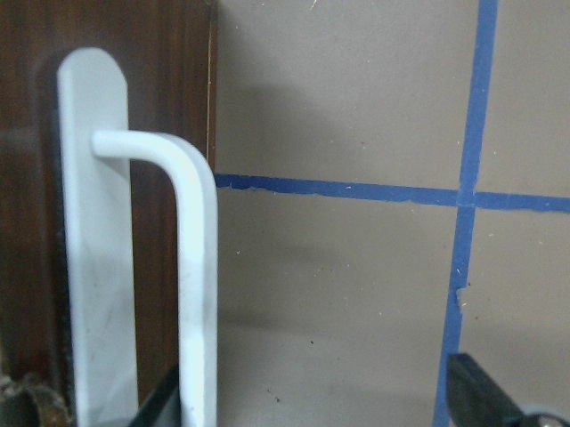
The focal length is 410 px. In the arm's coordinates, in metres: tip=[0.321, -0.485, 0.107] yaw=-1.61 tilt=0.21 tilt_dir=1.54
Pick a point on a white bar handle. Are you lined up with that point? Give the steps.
White bar handle: at (191, 267)
Where the gripper would land: (342, 285)
Offset right in the image ≈ -0.029 m
Offset up in the image ≈ 0.048 m
Image right, in the arm's axes = (cos(yaw), sin(yaw)) = (cos(-1.61), sin(-1.61)) = (-0.039, -0.999)
Image up, in the arm's axes = (-sin(yaw), cos(yaw)) = (0.999, -0.039)
Move = offset right × image right + offset up × image up = -0.029 × (-0.039, -0.999) + 0.048 × (0.999, -0.039) = (0.049, 0.027) m
Target = tip + move = (0.321, -0.485) + (0.049, 0.027) = (0.370, -0.458) m
Length of the move = √(0.049² + 0.027²) = 0.056 m
Lined up (within 0.02 m)? 0.056 ≥ 0.02, so no
